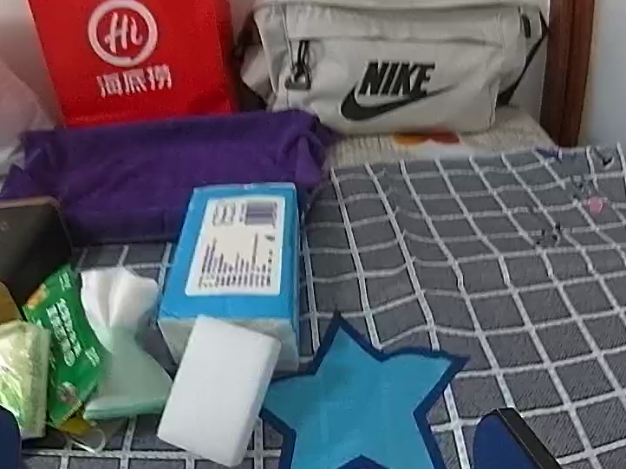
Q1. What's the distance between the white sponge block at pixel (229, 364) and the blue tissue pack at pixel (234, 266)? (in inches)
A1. 3.5 in.

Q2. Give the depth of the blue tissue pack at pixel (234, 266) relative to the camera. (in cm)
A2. 37.3 cm.

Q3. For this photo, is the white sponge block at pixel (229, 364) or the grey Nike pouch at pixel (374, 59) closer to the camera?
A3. The white sponge block.

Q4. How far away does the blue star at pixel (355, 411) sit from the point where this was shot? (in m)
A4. 0.325 m.

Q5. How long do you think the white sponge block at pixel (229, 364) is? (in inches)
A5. 3.1 in.

